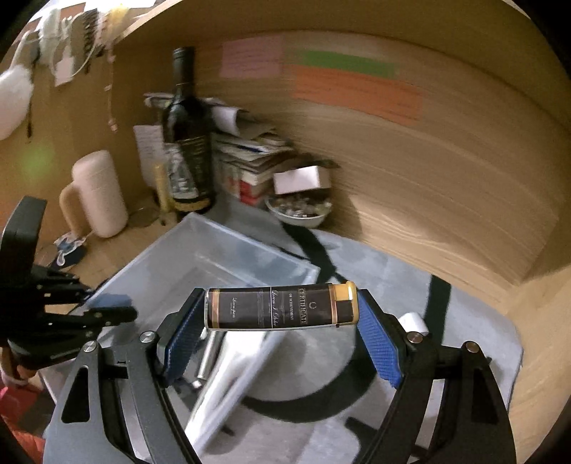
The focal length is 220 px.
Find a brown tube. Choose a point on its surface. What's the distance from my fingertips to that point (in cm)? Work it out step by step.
Where the fingertips would meet: at (280, 297), depth ≈ 12.9 cm
Brown tube: at (296, 306), depth ≈ 10.5 cm
Forward = object depth - fingertip depth = 10.5 - 12.9 = -2.4 cm
Right of the fingertips ≈ 0.7 cm
Down from the fingertips ≈ -0.2 cm
Straight-line distance = √(forward² + right² + down²) = √((-2.4)² + 0.7² + (-0.2)²) = 2.5 cm
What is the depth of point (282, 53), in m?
0.28
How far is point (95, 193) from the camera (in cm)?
26.7
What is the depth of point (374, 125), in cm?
28.3
